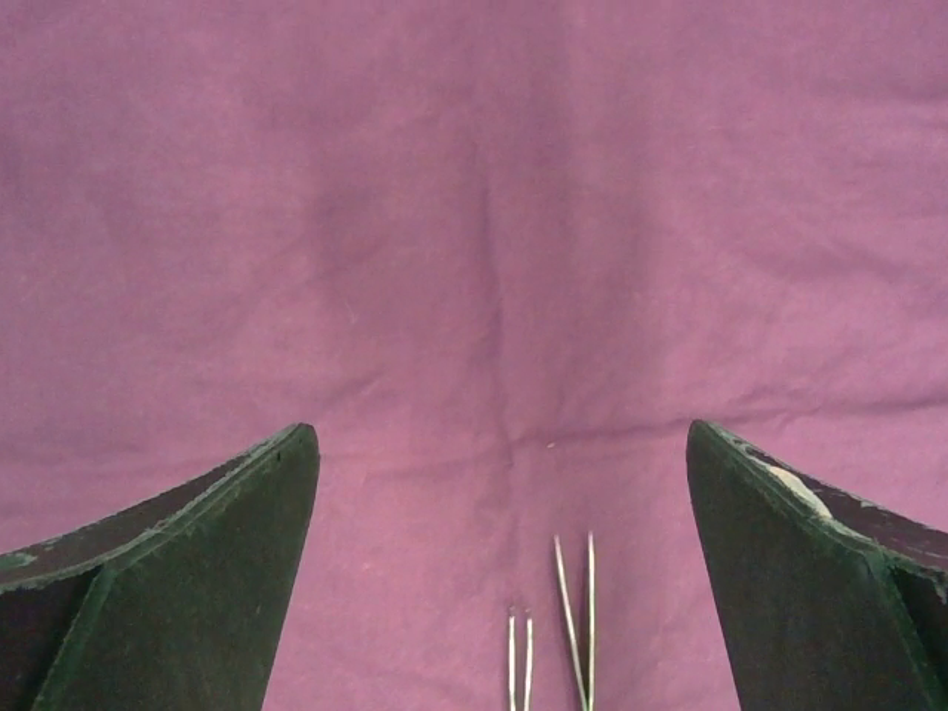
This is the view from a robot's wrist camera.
Input: Is the tweezers @ <582, 655> on the left or right of the gripper as seen in the photo?
Output: right
Input: In gripper-forward terms, how far away is the cloth @ <486, 233> from the tips in cm? Leave out the unit.
Output: 15.3
Input: What's the horizontal offset of the cloth @ <486, 233> from the tool tip in this view in cm? Leave out the unit. Use signs: + is left.
Output: 0.7
